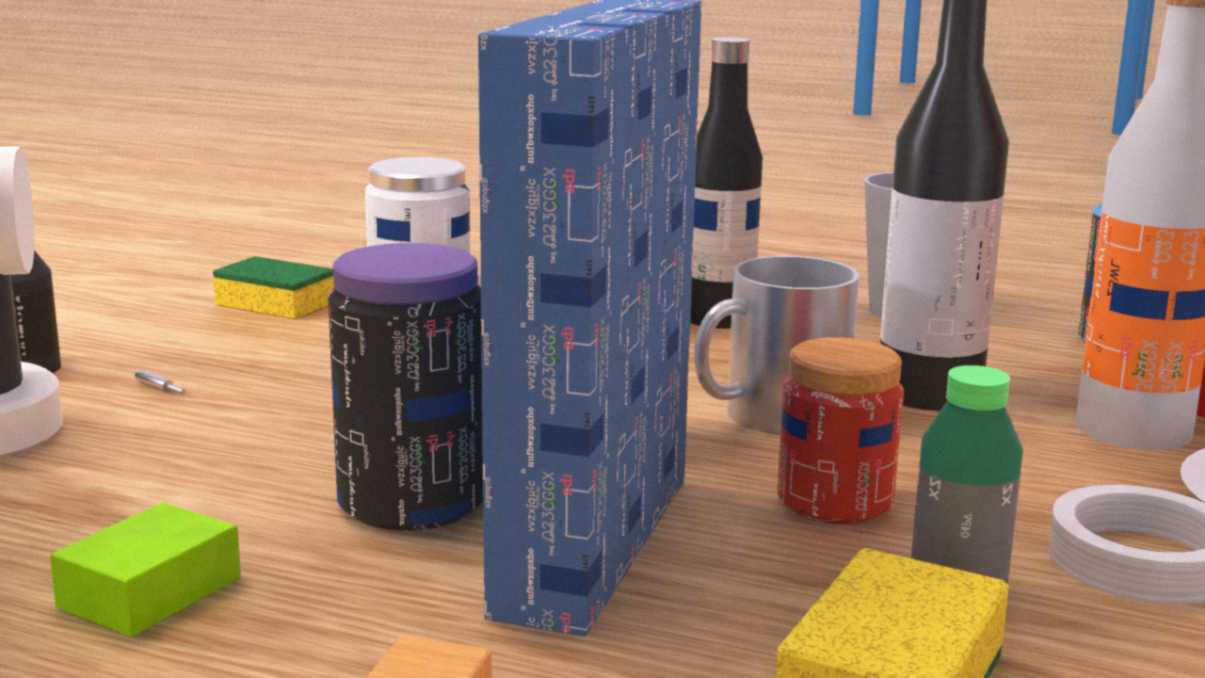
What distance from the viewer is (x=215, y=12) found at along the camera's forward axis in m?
3.539

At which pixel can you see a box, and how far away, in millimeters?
(584, 297), 665 millimeters

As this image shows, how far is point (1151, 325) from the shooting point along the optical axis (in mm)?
937

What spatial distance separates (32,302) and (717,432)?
19.62 inches

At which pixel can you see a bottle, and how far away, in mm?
(969, 477), 723 mm

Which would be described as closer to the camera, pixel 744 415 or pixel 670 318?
pixel 670 318

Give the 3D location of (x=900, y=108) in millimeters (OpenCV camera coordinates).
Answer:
(470, -363, 2300)

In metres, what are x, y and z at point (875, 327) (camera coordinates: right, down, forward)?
(0.227, -0.010, 1.209)

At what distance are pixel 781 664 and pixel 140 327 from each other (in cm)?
72.3

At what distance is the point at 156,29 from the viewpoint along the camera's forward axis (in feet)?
10.428

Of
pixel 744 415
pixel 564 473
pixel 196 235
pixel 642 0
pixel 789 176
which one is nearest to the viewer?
pixel 564 473

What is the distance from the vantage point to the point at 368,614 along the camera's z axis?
2.419ft

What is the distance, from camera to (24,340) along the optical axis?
1.048m

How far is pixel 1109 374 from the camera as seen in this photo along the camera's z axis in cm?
96.2

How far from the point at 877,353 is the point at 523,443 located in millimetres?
250

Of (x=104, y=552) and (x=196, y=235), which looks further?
(x=196, y=235)

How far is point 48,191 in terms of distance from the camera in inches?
64.75

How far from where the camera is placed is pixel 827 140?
202.3 cm

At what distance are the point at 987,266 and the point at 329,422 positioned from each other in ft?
1.516
